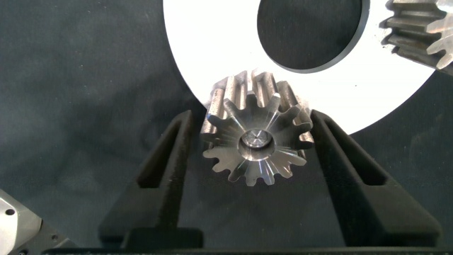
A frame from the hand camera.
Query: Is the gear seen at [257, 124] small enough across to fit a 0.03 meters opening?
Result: No
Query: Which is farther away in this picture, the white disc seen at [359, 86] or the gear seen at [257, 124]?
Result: white disc
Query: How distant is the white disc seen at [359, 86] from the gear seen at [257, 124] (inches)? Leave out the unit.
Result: 2.5
